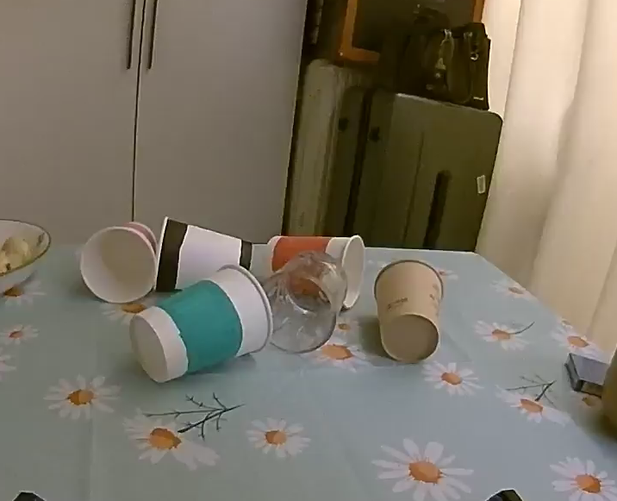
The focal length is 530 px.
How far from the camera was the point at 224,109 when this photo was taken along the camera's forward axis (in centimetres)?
165.0

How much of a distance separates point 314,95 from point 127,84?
0.574 meters

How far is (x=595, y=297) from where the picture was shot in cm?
109.0

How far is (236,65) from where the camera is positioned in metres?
1.612

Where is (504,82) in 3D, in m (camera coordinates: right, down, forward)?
(0.550, -0.491, 1.389)

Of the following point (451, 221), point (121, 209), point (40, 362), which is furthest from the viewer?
point (121, 209)

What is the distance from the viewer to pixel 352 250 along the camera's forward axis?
535 millimetres

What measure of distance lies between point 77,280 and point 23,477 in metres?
0.297

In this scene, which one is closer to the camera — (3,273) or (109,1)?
(3,273)

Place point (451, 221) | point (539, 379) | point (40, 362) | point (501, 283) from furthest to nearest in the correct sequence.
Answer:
point (451, 221) > point (501, 283) > point (539, 379) > point (40, 362)

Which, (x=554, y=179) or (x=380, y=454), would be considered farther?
(x=554, y=179)

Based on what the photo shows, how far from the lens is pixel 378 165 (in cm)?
134.2

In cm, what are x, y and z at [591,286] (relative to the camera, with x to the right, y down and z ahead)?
(64.9, 5.7, 110.2)

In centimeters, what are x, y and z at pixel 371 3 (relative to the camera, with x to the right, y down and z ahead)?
(18.4, -70.3, 138.5)

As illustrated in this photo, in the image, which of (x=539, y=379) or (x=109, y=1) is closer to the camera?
(x=539, y=379)

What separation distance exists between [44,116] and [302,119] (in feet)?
2.682

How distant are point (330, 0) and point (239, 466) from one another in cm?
149.7

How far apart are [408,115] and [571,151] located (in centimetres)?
40.5

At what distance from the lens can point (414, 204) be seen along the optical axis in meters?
1.363

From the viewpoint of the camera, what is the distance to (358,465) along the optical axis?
32.6 cm

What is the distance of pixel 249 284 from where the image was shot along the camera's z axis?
0.407 m

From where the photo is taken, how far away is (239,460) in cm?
31.3

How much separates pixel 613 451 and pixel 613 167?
2.861ft
